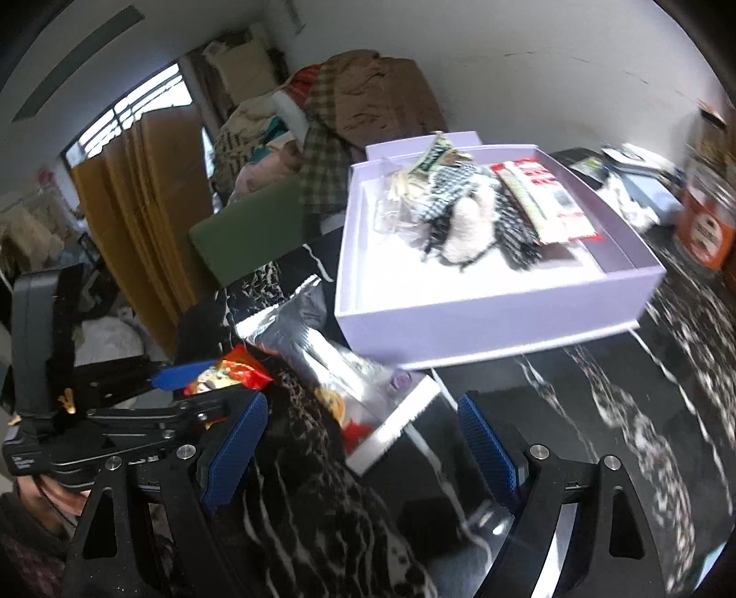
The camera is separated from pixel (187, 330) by 27.4 cm.
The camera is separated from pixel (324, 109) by 58.2 cm.
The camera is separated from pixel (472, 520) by 11.1 cm.
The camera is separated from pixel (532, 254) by 18.4 cm.
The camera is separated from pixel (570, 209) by 17.6 cm.
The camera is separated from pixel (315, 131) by 61.6 cm.
